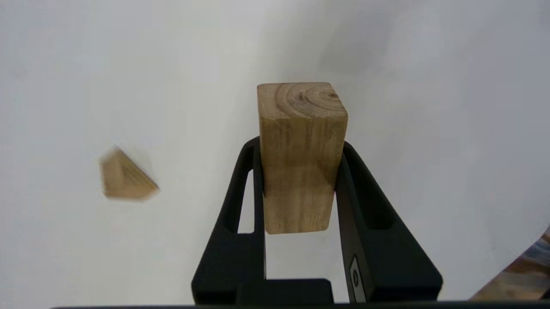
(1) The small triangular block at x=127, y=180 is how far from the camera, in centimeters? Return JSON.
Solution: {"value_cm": 22.9}
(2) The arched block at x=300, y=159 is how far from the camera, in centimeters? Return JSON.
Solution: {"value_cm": 9.8}
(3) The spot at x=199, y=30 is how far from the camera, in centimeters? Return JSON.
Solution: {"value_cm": 18.1}
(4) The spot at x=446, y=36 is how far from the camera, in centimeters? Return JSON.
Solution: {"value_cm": 17.2}
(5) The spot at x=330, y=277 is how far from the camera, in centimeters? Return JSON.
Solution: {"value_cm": 28.1}
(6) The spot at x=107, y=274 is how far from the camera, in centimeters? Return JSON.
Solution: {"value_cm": 30.5}
